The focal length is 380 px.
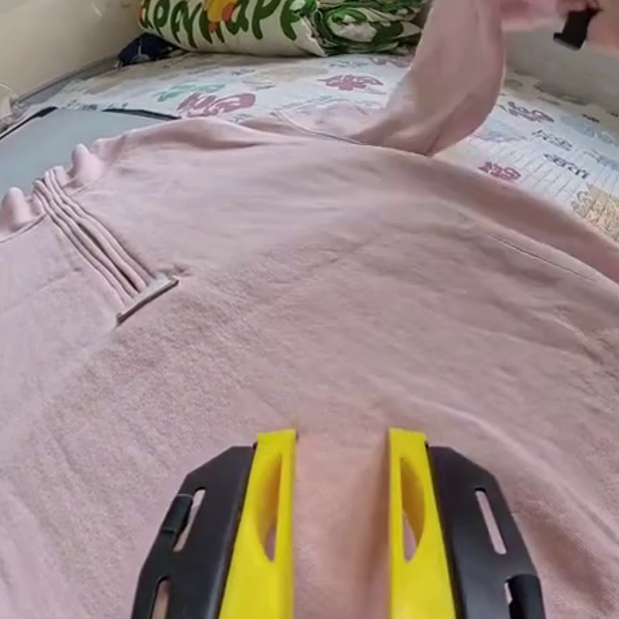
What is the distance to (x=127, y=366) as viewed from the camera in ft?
0.559

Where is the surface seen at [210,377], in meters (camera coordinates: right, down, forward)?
(-0.043, 0.028, 0.159)

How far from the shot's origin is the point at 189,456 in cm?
13.4

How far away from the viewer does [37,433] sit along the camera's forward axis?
0.152 m

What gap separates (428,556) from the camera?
6.4cm

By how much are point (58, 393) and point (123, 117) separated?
0.404m

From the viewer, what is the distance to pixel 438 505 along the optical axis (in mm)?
78

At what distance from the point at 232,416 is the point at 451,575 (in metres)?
0.105

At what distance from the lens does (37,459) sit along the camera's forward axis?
14.3 cm

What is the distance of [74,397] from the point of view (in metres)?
0.163

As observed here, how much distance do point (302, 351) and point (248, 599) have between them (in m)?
0.112

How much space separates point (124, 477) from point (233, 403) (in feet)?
0.179

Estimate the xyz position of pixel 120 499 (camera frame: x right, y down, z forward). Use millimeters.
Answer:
(-77, 69, 125)

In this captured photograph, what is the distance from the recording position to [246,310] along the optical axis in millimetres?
183

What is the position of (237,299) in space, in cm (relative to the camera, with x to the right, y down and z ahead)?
(-3.5, -0.6, 18.9)

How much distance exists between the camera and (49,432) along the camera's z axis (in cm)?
15.2

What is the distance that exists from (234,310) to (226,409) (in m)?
0.054
